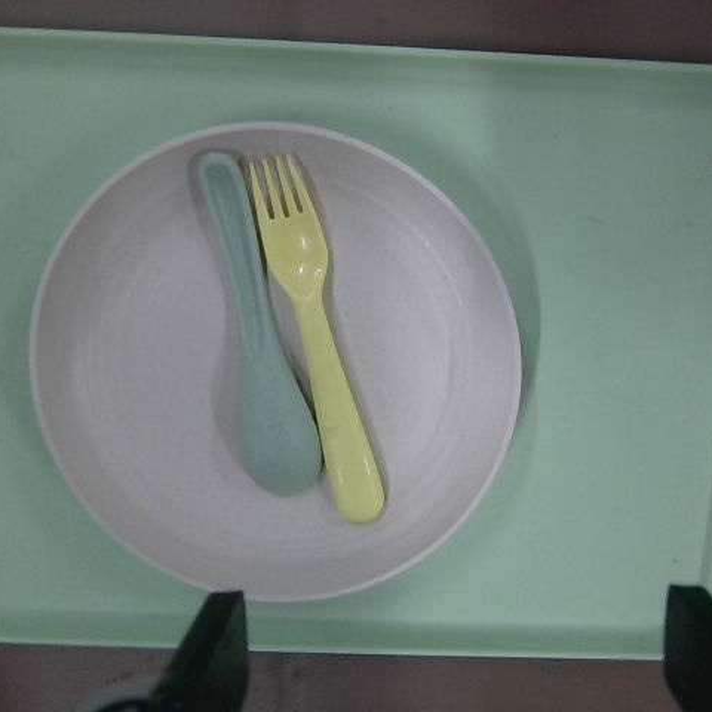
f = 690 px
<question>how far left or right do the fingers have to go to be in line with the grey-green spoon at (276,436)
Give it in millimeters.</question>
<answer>About 67 mm to the left, I think.</answer>
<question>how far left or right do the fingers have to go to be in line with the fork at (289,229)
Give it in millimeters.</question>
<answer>About 58 mm to the left, I think.</answer>
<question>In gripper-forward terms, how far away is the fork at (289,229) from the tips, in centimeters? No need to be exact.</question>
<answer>Close to 13 cm.</answer>
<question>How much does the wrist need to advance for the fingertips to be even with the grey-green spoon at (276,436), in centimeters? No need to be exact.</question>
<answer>14 cm more.</answer>
